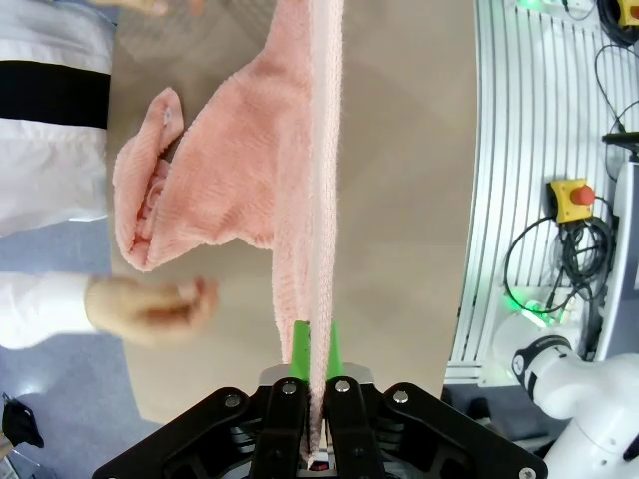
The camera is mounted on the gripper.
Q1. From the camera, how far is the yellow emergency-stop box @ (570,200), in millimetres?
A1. Estimated at 570mm.

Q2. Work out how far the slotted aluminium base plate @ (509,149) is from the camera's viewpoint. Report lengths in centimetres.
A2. 61.8cm, roughly.

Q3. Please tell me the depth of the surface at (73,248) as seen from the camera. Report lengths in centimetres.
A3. Its depth is about 150.9cm.

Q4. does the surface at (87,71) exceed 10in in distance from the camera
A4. yes

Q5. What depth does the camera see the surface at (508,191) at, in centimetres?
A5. It's 63.6cm away.

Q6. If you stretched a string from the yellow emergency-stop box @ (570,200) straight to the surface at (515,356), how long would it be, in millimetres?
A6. approx 321mm

